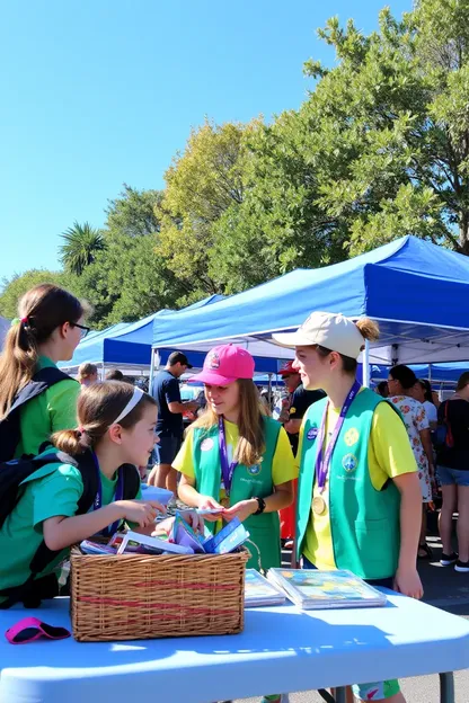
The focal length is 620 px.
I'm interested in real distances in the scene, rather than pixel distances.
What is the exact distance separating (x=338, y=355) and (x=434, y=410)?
546cm

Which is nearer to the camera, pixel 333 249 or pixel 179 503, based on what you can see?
pixel 179 503

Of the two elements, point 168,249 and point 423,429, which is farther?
point 168,249

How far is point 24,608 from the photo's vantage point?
163 cm

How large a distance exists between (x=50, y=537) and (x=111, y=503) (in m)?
0.25

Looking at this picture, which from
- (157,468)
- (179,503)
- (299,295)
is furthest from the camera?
(157,468)

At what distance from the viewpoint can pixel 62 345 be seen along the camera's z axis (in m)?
2.41

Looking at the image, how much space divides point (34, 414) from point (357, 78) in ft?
50.7

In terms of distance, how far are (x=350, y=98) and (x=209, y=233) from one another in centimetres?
1297

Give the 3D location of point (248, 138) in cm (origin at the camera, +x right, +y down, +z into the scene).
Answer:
(41, -625, 1823)

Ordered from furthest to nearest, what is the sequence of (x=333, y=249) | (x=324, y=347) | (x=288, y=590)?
(x=333, y=249), (x=324, y=347), (x=288, y=590)

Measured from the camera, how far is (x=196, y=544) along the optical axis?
152cm

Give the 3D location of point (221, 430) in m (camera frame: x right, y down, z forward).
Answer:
(-0.05, 0.34, 2.63)

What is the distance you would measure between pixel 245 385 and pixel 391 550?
2.98 ft

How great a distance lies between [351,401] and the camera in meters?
2.24

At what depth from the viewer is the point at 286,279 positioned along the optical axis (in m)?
6.89

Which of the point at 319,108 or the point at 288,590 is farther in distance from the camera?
the point at 319,108

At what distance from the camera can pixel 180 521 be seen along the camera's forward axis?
1.62 m

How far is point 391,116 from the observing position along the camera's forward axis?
15.4 m

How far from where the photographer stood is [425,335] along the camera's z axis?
7.30m

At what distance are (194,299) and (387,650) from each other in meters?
27.2

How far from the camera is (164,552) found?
1.46 meters

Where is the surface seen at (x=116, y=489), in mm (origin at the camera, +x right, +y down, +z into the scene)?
(-356, 417, 1882)
